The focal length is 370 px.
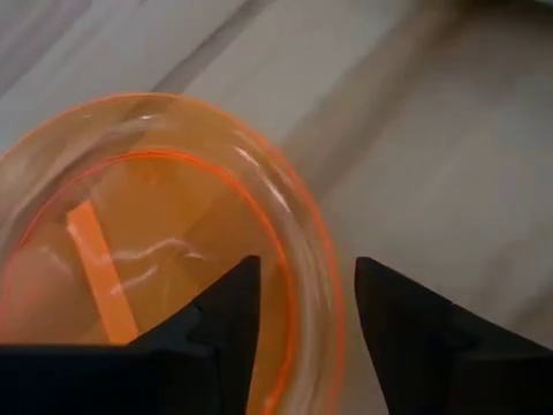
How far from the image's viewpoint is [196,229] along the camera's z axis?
0.124 metres

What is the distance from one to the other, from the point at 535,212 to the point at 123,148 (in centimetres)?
13.5

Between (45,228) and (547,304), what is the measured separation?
16.5 cm

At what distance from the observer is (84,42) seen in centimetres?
14.6

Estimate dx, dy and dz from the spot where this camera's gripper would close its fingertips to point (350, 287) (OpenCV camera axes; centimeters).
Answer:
(1.2, 0.4, 0.3)

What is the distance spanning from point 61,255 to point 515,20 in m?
0.170

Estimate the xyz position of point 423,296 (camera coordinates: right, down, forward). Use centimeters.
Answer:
(3.0, 1.8, 7.6)

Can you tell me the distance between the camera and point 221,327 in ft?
0.207

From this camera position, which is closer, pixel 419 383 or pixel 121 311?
pixel 419 383

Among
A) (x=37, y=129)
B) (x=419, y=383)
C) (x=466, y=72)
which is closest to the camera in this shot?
(x=419, y=383)

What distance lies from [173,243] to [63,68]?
8.5 centimetres

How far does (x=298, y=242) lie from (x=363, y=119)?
4.5 centimetres

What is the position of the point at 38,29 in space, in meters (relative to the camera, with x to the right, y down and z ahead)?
(-0.097, -0.072, 0.151)

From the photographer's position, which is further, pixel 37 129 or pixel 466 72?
pixel 37 129

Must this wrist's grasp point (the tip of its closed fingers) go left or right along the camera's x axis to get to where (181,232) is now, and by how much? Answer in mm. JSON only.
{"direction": "left", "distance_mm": 43}

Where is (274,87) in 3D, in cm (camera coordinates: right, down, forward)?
(-0.1, -4.1, 12.9)

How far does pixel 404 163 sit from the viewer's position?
0.117 meters

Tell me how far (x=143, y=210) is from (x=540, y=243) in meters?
0.125

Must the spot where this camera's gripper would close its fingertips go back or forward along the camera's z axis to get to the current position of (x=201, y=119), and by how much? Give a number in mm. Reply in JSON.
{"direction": "forward", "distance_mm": 20}

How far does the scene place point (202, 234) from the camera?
0.123m

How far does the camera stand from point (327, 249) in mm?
115

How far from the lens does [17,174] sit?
0.140m

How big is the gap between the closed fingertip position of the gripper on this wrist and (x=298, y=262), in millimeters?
8

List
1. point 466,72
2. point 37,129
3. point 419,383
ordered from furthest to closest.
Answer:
point 37,129, point 466,72, point 419,383

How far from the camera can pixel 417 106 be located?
11.9cm

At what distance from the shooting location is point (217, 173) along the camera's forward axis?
0.125 meters

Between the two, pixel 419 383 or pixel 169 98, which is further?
pixel 169 98
